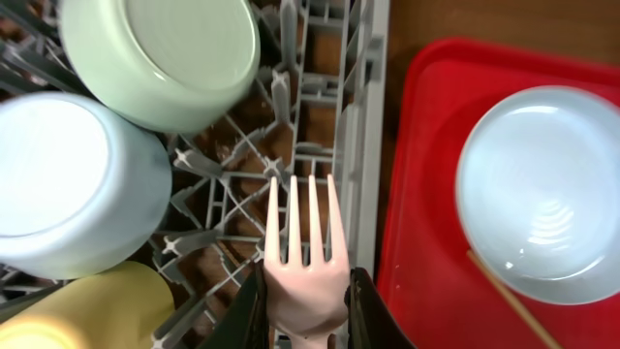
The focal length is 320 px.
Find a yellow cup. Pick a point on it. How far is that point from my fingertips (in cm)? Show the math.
Where the fingertips would meet: at (307, 287), depth: about 9.5 cm
Yellow cup: at (98, 310), depth: about 16.4 cm
Forward = object depth - fingertip depth = 16.4 - 9.5 = 6.9 cm
Right of the fingertips: about -11.1 cm
Down from the fingertips: about 3.8 cm
Distance = sqrt(forward^2 + right^2 + down^2) = sqrt(6.9^2 + (-11.1)^2 + 3.8^2) = 13.6 cm
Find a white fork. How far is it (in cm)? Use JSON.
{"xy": [306, 291], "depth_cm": 8.8}
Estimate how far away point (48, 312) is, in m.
0.151
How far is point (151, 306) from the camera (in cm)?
20.0
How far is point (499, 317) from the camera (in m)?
0.272
